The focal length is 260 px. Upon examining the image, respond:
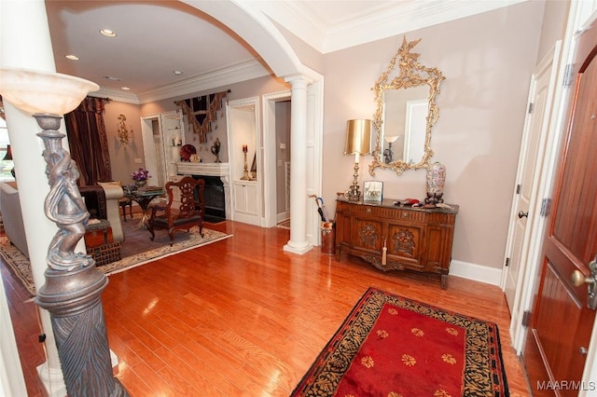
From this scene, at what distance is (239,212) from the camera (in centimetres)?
522

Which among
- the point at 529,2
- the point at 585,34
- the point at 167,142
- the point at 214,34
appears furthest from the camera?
the point at 167,142

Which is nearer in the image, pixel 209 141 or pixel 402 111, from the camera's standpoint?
pixel 402 111

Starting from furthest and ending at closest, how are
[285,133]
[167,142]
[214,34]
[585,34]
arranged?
[167,142]
[285,133]
[214,34]
[585,34]

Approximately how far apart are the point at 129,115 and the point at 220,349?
669cm

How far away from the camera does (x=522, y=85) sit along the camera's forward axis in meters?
2.42

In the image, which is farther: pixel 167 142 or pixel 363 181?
pixel 167 142

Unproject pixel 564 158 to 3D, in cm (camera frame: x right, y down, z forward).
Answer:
(148, -22, 143)

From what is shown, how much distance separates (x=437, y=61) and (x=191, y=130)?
475 centimetres

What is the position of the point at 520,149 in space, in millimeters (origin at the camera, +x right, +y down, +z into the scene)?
(2131, -469, 2461)

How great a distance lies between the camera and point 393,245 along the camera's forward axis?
9.27ft

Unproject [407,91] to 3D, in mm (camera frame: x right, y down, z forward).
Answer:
(1246, -1225, 2945)

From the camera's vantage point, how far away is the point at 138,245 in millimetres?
3811

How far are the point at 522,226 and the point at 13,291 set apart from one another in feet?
16.0

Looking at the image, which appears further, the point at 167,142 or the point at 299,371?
the point at 167,142

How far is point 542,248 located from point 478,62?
77.4 inches

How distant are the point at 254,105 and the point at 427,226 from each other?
348 centimetres

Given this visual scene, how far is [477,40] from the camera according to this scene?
2.57 meters

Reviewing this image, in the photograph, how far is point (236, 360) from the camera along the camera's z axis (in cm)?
174

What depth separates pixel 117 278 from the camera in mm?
2844

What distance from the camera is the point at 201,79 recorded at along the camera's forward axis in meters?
5.07

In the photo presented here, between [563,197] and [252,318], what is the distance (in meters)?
2.23

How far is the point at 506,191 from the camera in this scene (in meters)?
2.58
